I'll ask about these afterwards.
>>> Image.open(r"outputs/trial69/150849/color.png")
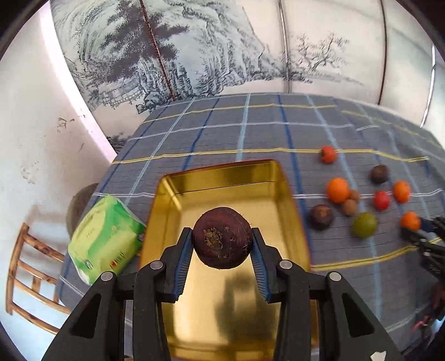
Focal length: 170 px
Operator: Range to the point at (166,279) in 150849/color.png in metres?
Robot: Roughly 0.068 meters.
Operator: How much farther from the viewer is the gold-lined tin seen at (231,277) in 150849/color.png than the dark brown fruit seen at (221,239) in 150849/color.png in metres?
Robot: Roughly 0.087 meters.
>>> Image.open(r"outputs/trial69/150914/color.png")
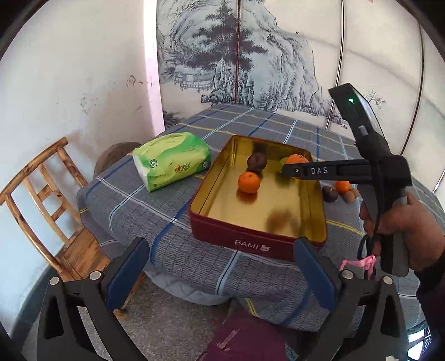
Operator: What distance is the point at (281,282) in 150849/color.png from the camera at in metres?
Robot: Roughly 0.066 meters.
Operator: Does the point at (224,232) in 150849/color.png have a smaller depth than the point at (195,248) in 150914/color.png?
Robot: Yep.
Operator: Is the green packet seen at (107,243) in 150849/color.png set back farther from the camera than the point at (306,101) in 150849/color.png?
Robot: Nope.
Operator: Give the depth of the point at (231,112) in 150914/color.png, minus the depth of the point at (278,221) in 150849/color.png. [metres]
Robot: 0.435 meters.
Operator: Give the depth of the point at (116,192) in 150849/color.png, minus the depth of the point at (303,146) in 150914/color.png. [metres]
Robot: -0.130 meters.
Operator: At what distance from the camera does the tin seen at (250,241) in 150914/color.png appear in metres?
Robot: Roughly 0.191 meters.
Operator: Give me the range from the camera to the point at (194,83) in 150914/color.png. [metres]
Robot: Roughly 0.817 meters.
